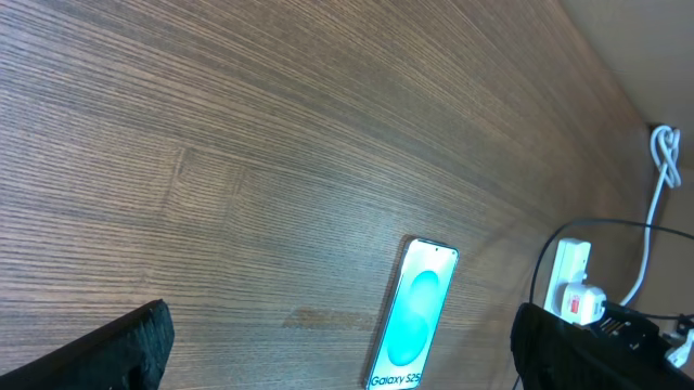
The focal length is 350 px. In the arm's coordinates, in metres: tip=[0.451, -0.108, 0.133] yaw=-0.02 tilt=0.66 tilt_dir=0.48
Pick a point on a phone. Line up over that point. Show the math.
Phone: pixel (429, 258)
Where the gripper would land: (209, 218)
Gap right in the image ≈ 0.189 m
Gap up in the image ≈ -0.058 m
Image right, in the arm's axes = (cos(yaw), sin(yaw)) = (cos(-0.02), sin(-0.02)) = (1.000, -0.020)
Image up, in the arm's axes = (-sin(yaw), cos(yaw)) = (0.020, 1.000)
Move = gap right × image right + gap up × image up = 0.189 × (1.000, -0.020) + (-0.058) × (0.020, 1.000) = (0.188, -0.062) m
Goal = tip + move = (0.451, -0.108) + (0.188, -0.062) = (0.639, -0.170) m
Length of the move = √(0.188² + (-0.062)²) = 0.198 m
Lined up before the move (within 0.02 m)? 0.198 ≥ 0.02, so no
